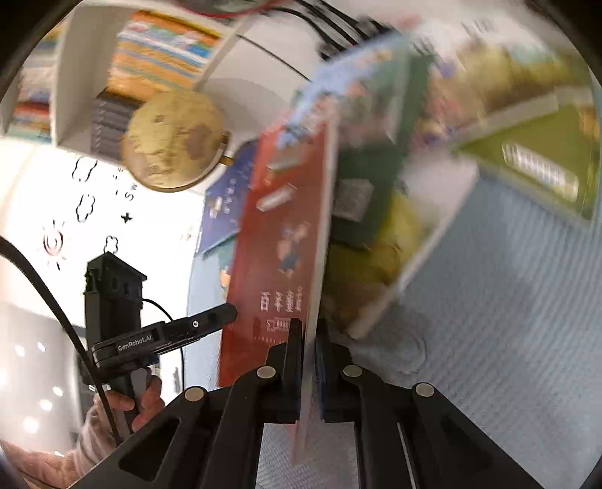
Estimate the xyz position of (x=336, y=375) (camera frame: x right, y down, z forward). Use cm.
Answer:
(1.2, 4.0, 7.8)

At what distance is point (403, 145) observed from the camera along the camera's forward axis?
134 millimetres

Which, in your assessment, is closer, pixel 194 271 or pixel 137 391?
pixel 137 391

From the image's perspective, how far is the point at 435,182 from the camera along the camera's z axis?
130mm

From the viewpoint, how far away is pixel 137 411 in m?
0.148

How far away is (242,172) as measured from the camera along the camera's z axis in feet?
1.172

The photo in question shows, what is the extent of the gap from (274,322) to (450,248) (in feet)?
0.425

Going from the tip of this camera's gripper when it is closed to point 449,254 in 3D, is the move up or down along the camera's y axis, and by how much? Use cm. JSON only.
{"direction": "up", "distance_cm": 4.4}

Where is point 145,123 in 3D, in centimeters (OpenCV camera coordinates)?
(-24.3, -22.0, 24.4)

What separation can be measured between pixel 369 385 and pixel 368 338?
86 millimetres

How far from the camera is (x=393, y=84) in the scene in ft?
0.478

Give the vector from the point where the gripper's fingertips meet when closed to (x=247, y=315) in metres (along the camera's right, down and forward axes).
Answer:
(-0.048, 0.005, 0.059)

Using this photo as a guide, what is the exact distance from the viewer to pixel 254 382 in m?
0.071

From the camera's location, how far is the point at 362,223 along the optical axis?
152 mm

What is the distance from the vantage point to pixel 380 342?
144mm

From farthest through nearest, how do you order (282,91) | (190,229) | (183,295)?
(190,229)
(183,295)
(282,91)

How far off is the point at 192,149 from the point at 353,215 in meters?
0.296

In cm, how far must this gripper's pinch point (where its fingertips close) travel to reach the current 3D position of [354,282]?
5.1

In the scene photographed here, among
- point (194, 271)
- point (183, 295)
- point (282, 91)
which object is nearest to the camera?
point (282, 91)

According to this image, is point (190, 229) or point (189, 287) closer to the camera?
point (189, 287)

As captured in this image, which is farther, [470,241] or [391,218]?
[391,218]

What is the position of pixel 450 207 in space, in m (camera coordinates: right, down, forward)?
(0.093, -0.037, 0.122)

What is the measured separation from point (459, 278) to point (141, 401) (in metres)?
0.279

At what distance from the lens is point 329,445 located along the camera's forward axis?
14.6 centimetres

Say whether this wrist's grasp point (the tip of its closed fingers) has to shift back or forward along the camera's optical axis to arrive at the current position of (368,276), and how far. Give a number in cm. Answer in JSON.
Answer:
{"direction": "forward", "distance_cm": 2.2}

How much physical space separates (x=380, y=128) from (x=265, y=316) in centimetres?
17.1

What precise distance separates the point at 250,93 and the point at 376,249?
0.421 m
